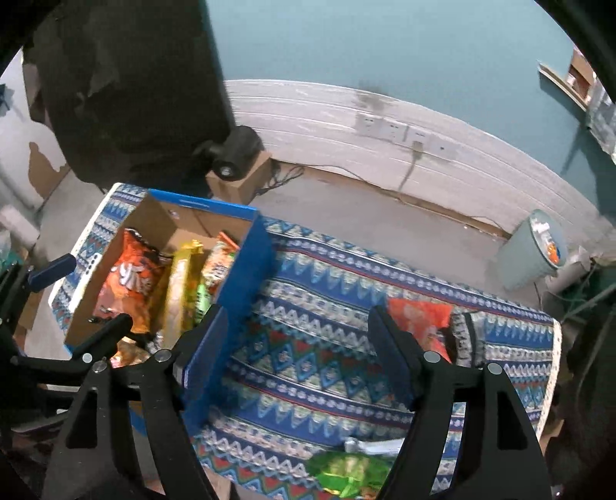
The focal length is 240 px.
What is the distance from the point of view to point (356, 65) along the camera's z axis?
1.710ft

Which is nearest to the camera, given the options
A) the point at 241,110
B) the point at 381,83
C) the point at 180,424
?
the point at 180,424

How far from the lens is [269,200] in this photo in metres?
0.93

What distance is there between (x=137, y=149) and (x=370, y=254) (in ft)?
2.21

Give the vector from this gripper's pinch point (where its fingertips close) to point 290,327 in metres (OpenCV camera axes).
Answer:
(-0.012, 0.069, 0.180)

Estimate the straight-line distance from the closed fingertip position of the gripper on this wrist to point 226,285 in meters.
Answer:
0.14

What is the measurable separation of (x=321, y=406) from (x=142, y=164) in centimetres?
75.2

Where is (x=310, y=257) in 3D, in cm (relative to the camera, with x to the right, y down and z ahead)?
(1.8, 1.2, 35.6)

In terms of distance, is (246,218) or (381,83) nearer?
(246,218)

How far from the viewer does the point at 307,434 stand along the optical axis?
245 mm

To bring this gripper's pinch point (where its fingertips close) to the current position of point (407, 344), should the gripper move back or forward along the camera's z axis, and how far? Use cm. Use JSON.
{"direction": "back", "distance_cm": 4.8}

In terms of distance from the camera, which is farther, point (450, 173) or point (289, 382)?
point (450, 173)

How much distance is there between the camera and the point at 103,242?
431 millimetres

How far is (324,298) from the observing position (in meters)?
0.33

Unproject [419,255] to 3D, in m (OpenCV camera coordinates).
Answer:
(0.432, 0.021, 0.775)

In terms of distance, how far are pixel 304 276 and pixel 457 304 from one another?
0.25m

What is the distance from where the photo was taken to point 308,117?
0.75m

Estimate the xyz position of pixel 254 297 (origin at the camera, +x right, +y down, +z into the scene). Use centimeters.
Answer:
(-6.3, 6.8, 33.2)

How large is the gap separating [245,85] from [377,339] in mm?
910

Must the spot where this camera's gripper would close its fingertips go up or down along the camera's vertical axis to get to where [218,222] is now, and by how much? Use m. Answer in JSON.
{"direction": "up", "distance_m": 0.077}

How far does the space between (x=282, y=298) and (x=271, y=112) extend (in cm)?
74.2

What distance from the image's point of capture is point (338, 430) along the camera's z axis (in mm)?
249

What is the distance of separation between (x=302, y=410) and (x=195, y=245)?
0.940ft

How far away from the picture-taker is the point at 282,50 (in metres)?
0.54

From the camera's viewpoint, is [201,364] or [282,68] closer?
[201,364]

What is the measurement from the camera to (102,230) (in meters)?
0.44

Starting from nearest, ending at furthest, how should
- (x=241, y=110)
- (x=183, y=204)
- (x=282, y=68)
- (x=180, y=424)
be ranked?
(x=180, y=424)
(x=183, y=204)
(x=282, y=68)
(x=241, y=110)
